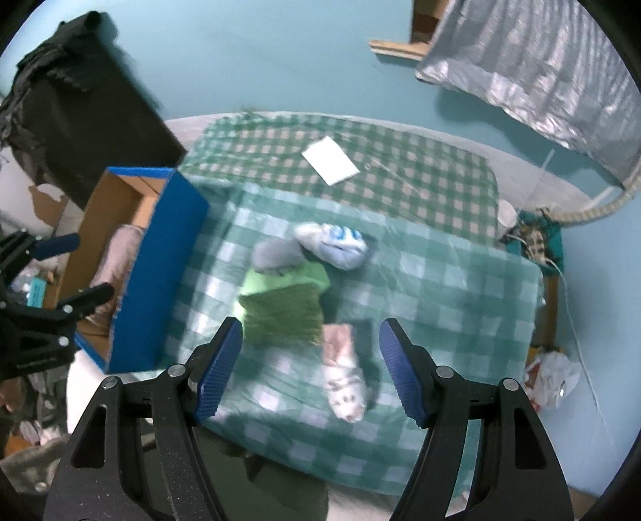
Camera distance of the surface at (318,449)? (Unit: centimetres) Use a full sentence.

Seen from the camera, the surface at (318,449) lies at a depth of 26.2 centimetres.

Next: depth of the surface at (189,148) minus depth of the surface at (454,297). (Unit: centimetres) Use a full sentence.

Measured from the camera, the surface at (189,148) sits behind the surface at (454,297) by 88.2 centimetres.

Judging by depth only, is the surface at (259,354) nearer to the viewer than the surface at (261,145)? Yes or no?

Yes.

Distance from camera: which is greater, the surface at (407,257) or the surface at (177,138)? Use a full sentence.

Measured from the camera, the farther of the surface at (407,257) and the surface at (177,138) is the surface at (177,138).

